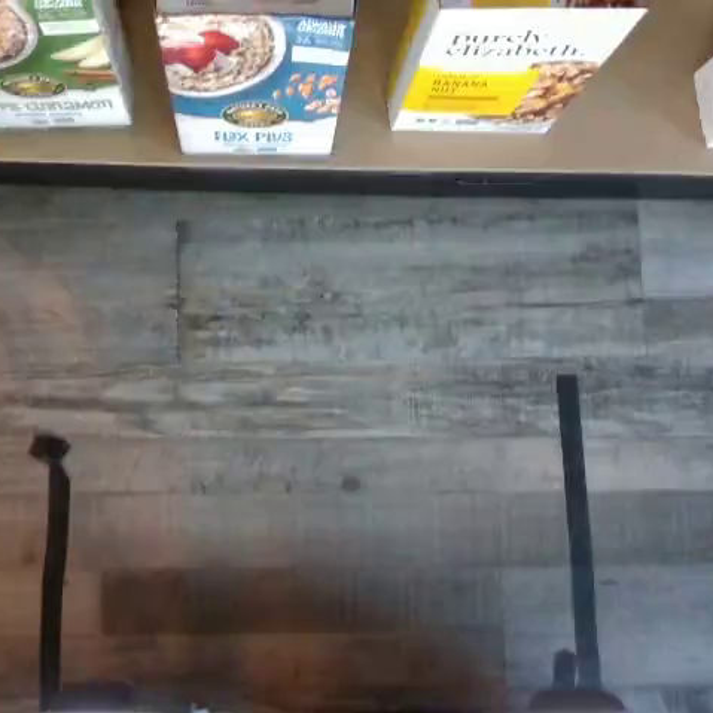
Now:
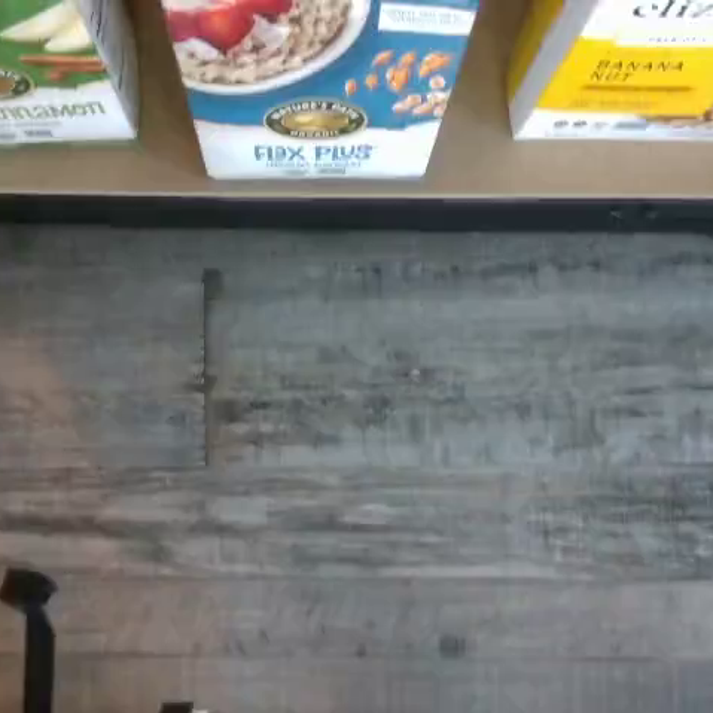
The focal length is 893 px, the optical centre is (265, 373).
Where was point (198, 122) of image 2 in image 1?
[177, 115]
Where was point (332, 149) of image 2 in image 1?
[267, 134]
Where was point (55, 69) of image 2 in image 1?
[84, 78]
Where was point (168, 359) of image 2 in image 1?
[151, 285]
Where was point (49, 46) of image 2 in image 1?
[82, 64]
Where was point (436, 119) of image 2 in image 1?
[334, 116]
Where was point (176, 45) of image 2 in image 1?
[166, 67]
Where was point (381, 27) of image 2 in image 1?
[293, 59]
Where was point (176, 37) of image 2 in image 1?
[166, 62]
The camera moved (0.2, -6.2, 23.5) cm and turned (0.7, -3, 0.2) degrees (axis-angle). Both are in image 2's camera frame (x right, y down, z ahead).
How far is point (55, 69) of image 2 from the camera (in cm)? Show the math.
Match in image 1: (84, 78)
Lens distortion: small
Corrected for the turn = (84, 78) rotated by (-0.7, 3, -0.2) degrees = (132, 93)
Shift in x = 132 - 55 = 77 px
Pixels from centre = 132 - 265 = -133 px
Depth = (focal length × move right - pixels from centre × move ahead) / shift = (893 × 0.2 - (-133) × 23.5) / 77 = (178.6 - (-3125.5)) / 77 = 3304.1 / 77 = 42.9 cm
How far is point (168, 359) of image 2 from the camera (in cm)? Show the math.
Match in image 1: (151, 285)
Lens distortion: small
Corrected for the turn = (151, 285) rotated by (-0.7, 3, -0.2) degrees = (198, 297)
Shift in y = 297 - 359 = -62 px
Pixels from centre = 297 - 373 = -76 px
Depth = (focal length × move down - pixels from centre × move ahead) / shift = (893 × (-6.2) - (-76) × 23.5) / (-62) = (-5536.6 - (-1786)) / (-62) = -3750.6 / (-62) = 60.5 cm
